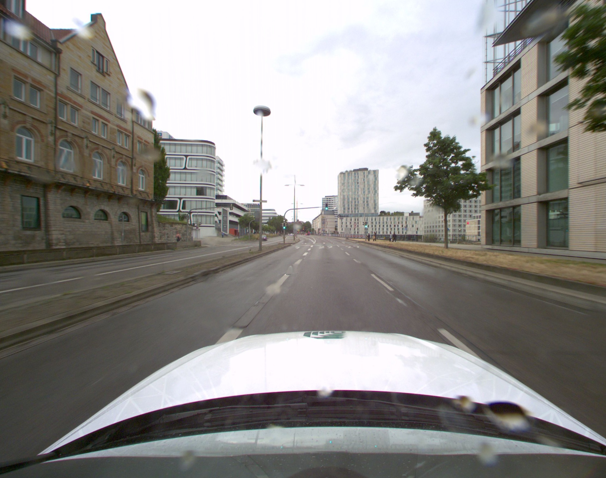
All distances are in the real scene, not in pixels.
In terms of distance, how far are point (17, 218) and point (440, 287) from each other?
25.9 metres

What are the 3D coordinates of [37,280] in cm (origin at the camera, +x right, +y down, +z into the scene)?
(-1020, 157, 1083)

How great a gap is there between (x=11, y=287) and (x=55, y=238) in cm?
1450

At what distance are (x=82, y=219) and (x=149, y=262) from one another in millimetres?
11545

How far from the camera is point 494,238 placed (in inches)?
875

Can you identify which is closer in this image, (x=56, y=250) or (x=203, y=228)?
(x=56, y=250)

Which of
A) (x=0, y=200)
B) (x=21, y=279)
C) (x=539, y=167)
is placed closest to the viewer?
(x=21, y=279)

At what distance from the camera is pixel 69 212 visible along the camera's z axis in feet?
73.0

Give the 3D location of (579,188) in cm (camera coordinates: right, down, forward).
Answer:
(1599, -289, 1373)

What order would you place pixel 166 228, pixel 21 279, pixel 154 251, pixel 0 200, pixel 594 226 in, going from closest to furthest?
pixel 21 279 < pixel 594 226 < pixel 0 200 < pixel 154 251 < pixel 166 228

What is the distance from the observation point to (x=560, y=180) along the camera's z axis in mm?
16132

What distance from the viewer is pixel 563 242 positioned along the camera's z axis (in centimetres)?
1731

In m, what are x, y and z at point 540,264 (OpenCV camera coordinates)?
(8.30, 0.88, 8.45)

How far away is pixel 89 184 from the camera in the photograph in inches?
960

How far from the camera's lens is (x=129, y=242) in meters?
28.7

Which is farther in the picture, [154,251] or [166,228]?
[166,228]

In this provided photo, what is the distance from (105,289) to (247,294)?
368 centimetres

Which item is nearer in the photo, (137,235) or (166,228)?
(137,235)

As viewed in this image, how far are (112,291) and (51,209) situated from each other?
1985 cm

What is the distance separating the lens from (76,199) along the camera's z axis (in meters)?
23.1

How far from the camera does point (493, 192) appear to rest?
72.3 feet

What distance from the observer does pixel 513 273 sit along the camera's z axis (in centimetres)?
733

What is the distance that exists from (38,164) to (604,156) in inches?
1420
